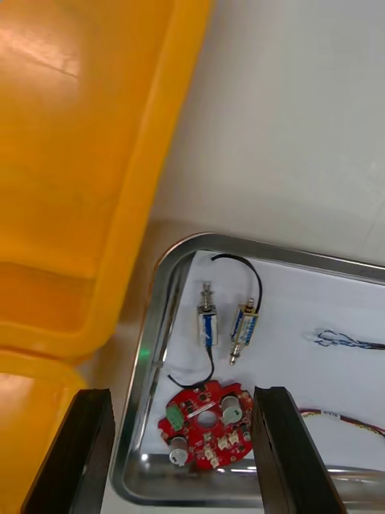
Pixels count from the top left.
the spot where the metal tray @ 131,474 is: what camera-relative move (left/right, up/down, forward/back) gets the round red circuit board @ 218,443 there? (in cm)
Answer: 7.8 cm to the left; 2.5 cm down; 0.5 cm back
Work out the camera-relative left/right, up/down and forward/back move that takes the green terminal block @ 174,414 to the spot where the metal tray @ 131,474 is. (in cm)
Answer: 3.8 cm to the left; 5.5 cm down; 0.1 cm forward
